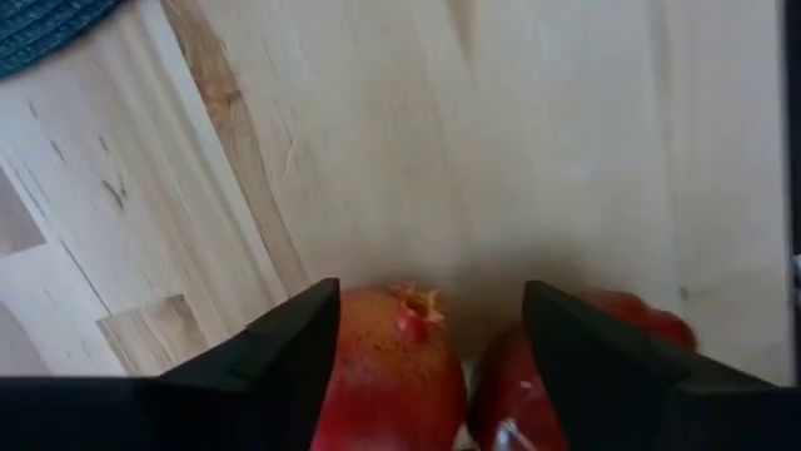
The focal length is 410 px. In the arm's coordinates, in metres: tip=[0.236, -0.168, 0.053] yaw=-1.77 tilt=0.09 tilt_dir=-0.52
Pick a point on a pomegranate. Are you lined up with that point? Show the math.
Pomegranate: pixel (396, 395)
Where the gripper would land: (421, 226)
Gap right in the picture ≈ -0.013 m
Gap up in the picture ≈ -0.038 m
Picture right, in the arm's axes = (cos(yaw), sin(yaw)) = (cos(-1.77), sin(-1.77)) = (-0.198, -0.980)
Picture up, in the arm's axes = (-sin(yaw), cos(yaw)) = (0.980, -0.198)
Move = gap right * picture right + gap up * picture up = -0.013 * (-0.198, -0.980) + (-0.038) * (0.980, -0.198) = (-0.035, 0.020) m
Goal = tip + move = (0.236, -0.168) + (-0.035, 0.020) = (0.201, -0.148) m
Length of the move = sqrt((-0.035)^2 + 0.020^2) = 0.040 m
Lined up (within 0.02 m)? 0.040 >= 0.02, so no
